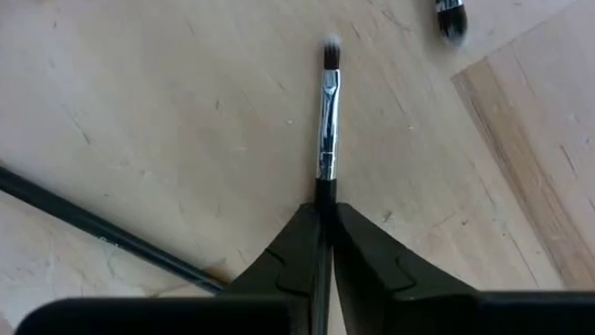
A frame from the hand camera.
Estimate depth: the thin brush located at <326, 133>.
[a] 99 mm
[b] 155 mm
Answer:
a
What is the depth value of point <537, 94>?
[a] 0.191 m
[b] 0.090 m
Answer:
b
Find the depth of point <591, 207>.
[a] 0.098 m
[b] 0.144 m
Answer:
a
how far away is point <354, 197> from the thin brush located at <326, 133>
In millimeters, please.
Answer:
21 mm
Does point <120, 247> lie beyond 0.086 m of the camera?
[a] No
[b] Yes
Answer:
b
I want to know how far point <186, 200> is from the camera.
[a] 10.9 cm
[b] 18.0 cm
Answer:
a
